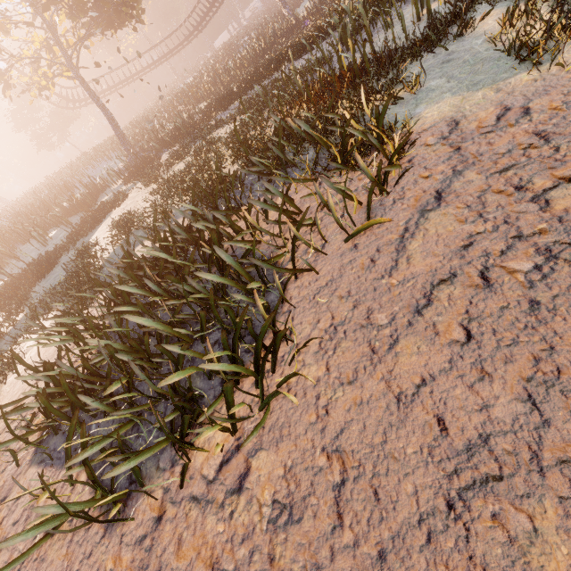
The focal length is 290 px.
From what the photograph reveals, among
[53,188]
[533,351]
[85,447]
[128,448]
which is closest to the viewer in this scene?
[533,351]

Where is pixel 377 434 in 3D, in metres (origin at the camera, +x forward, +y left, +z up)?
(1.94, -0.63, -1.01)

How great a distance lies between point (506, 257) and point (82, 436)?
4.26 meters

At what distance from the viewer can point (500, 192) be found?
288 cm

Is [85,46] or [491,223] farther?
[85,46]

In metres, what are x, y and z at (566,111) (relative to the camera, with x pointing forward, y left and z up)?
(3.22, -3.16, 1.97)

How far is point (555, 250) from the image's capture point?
7.35ft

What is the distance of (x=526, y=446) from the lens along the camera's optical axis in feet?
5.11

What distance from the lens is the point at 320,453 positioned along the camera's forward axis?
2.04m

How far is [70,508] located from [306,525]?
2.03m

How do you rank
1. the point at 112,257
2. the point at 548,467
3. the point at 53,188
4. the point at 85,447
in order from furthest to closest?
1. the point at 53,188
2. the point at 112,257
3. the point at 85,447
4. the point at 548,467

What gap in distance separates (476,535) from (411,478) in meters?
0.35

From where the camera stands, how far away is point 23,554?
2586mm

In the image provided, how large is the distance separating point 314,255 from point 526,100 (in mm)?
3364

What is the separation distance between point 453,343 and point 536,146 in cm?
261

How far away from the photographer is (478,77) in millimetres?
4496

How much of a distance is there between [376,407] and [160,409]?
2489mm

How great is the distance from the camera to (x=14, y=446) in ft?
13.9

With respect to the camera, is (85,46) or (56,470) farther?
(85,46)

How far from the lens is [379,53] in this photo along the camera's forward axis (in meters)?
6.82

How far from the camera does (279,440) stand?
2273mm

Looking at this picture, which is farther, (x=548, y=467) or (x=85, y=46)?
(x=85, y=46)

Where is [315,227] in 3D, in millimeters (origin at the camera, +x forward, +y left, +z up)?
(3996, -418, 818)
